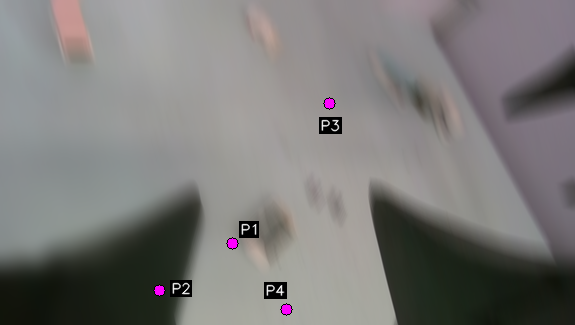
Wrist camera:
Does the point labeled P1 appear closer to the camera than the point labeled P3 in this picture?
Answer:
yes
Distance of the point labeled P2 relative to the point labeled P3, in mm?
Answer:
415 mm
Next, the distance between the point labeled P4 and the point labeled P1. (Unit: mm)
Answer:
87 mm
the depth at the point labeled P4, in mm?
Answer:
296 mm
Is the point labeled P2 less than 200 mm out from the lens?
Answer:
yes
